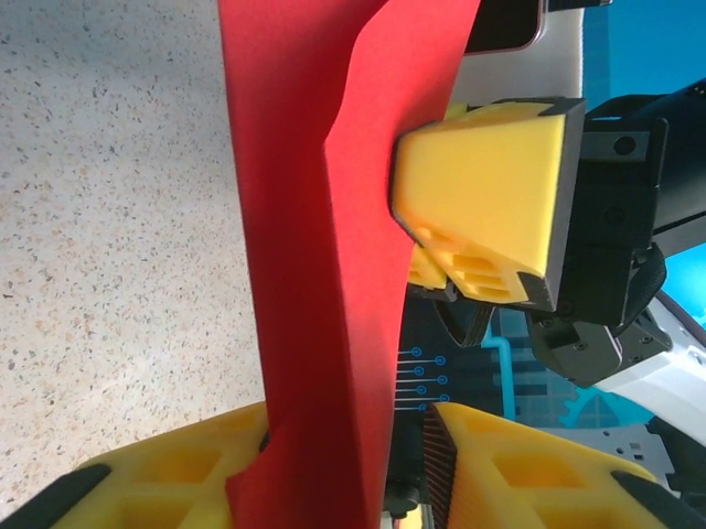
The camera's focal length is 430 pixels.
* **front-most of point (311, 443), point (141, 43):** Point (311, 443).
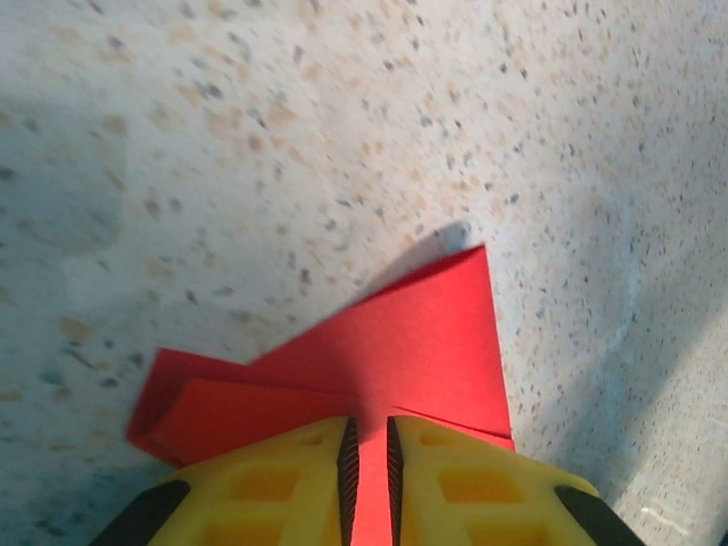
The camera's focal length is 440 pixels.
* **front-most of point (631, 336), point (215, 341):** Point (215, 341).
